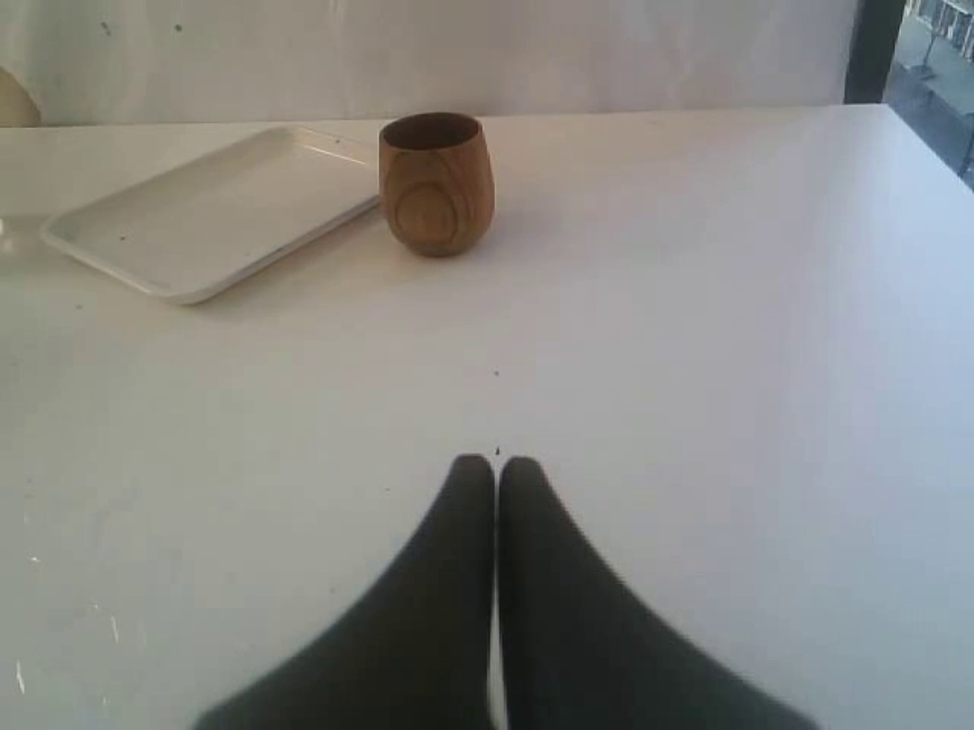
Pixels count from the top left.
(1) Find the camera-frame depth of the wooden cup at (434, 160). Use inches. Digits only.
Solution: 17.1
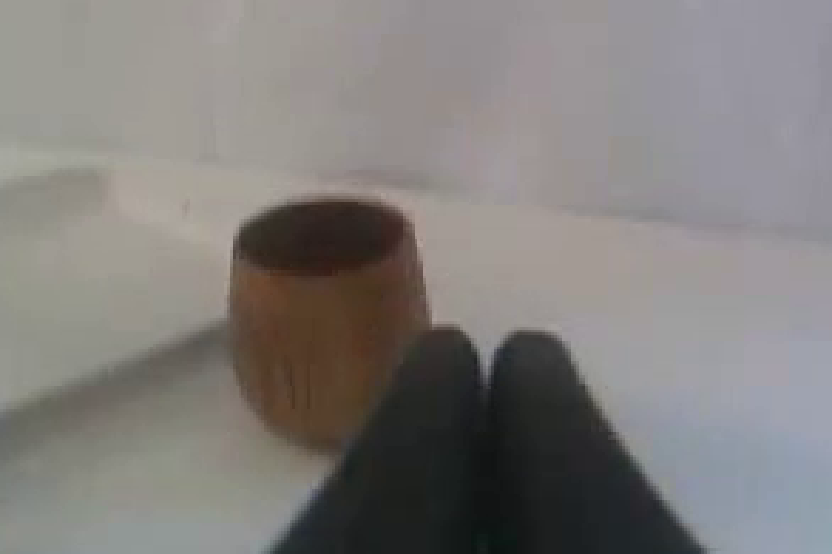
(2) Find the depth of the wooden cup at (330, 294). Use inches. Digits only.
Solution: 19.6
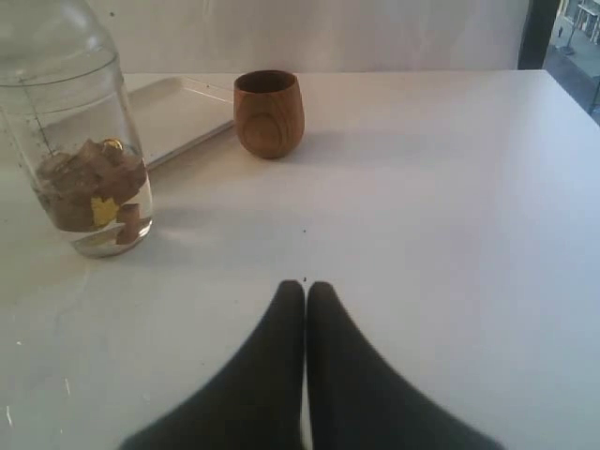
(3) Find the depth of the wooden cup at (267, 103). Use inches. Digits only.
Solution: 18.7
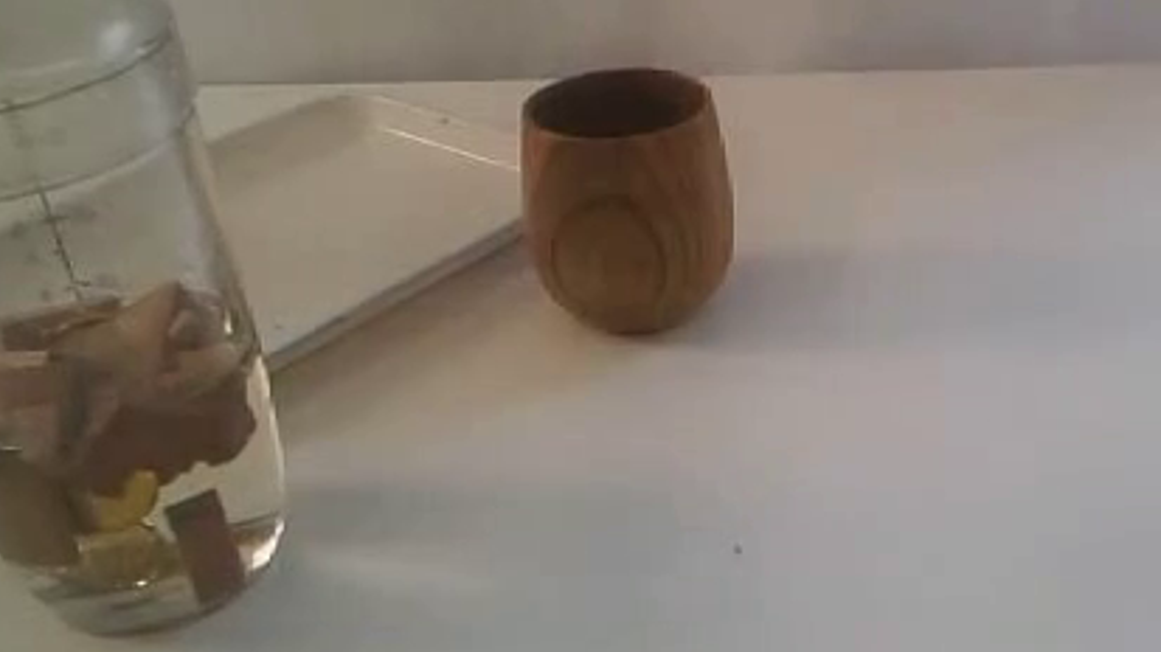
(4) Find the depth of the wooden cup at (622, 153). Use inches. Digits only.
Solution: 17.0
